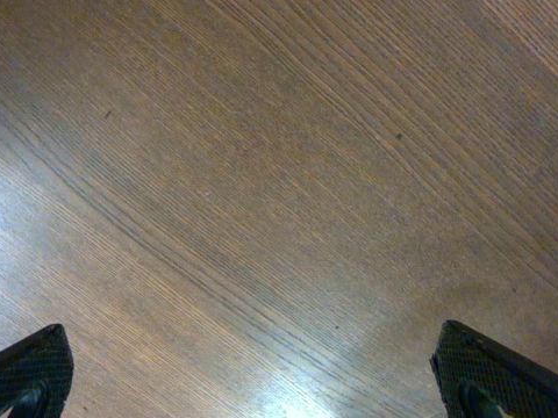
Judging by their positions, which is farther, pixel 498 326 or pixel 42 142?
pixel 498 326

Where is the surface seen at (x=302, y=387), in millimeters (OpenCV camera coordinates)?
(18, 142, 301)

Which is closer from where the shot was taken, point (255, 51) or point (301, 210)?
point (255, 51)

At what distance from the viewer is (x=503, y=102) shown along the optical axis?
251 millimetres

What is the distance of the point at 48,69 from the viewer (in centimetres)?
24.6

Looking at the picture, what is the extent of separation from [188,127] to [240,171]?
46 mm

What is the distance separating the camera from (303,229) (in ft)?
0.889

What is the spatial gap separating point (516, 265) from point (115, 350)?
1.016ft

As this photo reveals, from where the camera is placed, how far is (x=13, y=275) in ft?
0.920

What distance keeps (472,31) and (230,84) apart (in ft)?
0.511

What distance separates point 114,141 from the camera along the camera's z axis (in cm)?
25.7

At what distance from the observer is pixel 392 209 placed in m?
0.267

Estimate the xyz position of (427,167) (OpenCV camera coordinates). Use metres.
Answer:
(0.100, -0.028, 0.261)

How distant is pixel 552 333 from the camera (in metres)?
0.289

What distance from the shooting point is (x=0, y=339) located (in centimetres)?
29.3

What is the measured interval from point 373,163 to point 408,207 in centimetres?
4.0

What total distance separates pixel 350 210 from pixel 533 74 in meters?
0.143

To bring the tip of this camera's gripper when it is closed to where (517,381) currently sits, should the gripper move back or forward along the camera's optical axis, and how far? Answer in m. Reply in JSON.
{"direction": "back", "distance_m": 0.026}

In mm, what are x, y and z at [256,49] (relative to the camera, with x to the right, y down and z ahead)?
(-15, -104, 244)

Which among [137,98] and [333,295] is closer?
[137,98]

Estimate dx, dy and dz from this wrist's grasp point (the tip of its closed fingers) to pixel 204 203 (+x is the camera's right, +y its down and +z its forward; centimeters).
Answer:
(-4.7, -3.8, 17.2)

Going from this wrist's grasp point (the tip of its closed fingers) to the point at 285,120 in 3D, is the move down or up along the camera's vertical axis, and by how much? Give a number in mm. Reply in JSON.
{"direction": "up", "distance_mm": 93}

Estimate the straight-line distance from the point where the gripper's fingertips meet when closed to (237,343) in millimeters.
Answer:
211

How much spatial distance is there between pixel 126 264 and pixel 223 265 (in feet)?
0.244

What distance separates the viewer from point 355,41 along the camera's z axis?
0.797 feet
